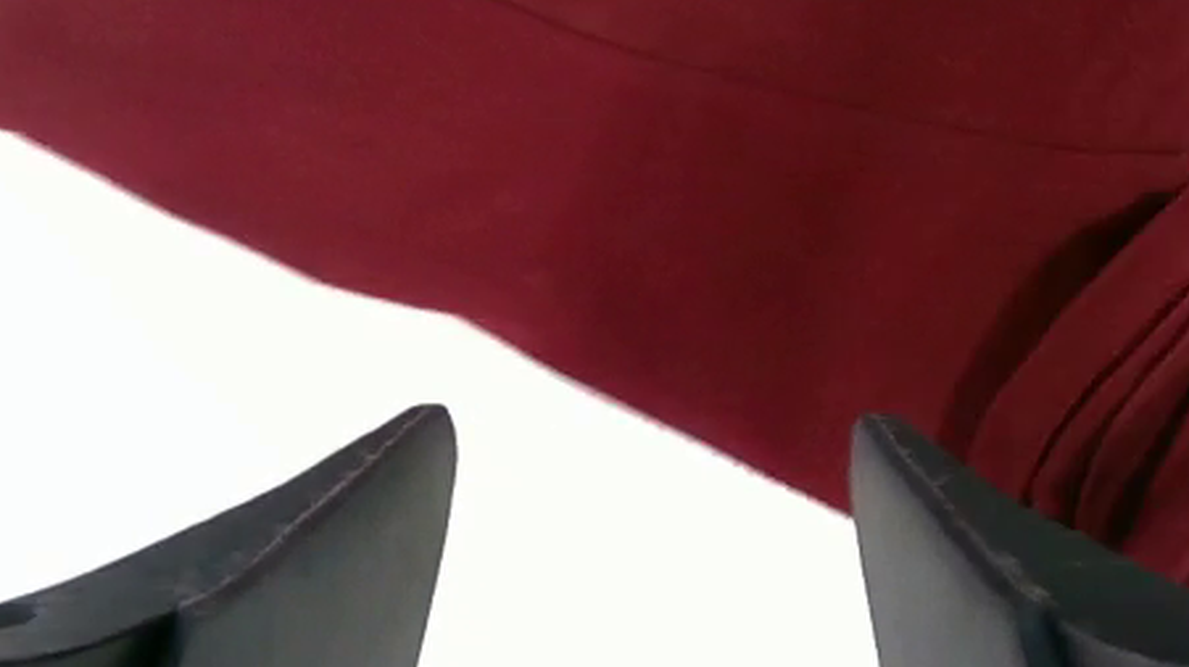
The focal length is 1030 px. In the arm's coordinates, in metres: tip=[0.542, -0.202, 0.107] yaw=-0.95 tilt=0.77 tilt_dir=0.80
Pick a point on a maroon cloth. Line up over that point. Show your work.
Maroon cloth: at (792, 46)
Where the gripper would land: (719, 353)
Gap right in the image: about 0.015 m
Gap up in the image: about 0.062 m
Image right, in the arm's axes = (cos(yaw), sin(yaw)) = (cos(-0.95), sin(-0.95)) = (0.582, -0.813)
Image up, in the arm's axes = (-sin(yaw), cos(yaw)) = (0.813, 0.582)
Move = gap right * image right + gap up * image up = 0.015 * (0.582, -0.813) + 0.062 * (0.813, 0.582) = (0.059, 0.024) m
Goal = tip + move = (0.542, -0.202) + (0.059, 0.024) = (0.601, -0.178) m
Distance to move = sqrt(0.059^2 + 0.024^2) = 0.064 m
Lined up already (within 0.02 m)? 0.064 >= 0.02, so no
